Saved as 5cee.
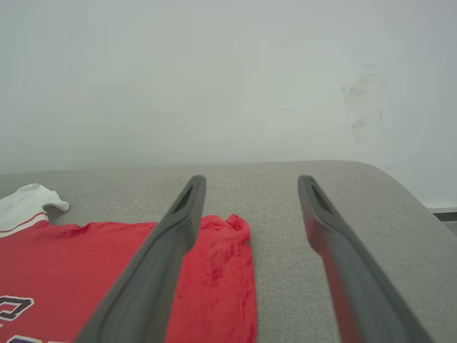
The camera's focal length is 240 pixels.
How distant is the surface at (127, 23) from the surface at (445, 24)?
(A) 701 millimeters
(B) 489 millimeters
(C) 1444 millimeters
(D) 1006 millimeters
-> A
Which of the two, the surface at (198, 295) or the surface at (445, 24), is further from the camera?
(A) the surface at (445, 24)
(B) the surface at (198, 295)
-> A
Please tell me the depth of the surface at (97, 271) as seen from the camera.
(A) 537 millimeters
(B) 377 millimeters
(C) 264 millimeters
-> C
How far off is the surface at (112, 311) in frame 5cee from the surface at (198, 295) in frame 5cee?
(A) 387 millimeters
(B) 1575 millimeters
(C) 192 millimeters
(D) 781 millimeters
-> C
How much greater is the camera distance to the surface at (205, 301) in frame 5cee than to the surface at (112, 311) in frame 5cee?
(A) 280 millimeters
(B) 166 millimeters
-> B
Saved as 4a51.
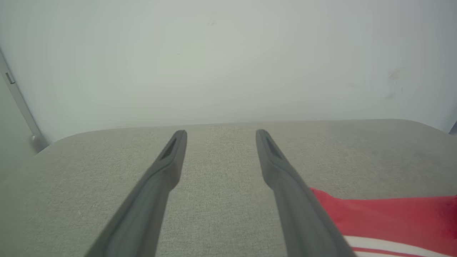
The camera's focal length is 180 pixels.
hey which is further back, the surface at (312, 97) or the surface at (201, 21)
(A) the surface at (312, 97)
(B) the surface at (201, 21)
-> A
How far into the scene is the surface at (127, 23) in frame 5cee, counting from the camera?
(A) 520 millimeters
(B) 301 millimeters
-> A
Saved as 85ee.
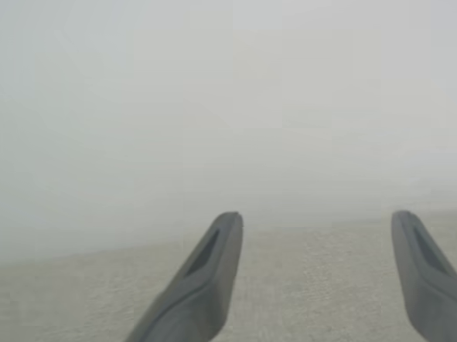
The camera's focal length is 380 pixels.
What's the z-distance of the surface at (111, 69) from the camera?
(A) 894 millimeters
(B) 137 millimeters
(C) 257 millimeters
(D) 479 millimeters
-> D
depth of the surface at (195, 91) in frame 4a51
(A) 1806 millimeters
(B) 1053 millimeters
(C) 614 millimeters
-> C
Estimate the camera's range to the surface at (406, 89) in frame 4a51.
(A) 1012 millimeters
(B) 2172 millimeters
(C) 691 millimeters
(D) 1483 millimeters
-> C
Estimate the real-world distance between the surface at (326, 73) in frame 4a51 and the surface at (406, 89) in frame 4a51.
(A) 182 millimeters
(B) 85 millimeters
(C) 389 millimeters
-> C
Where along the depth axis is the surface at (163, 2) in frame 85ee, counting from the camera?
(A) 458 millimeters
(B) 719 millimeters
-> A
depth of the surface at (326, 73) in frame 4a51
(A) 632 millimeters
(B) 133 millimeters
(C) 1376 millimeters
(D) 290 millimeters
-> A
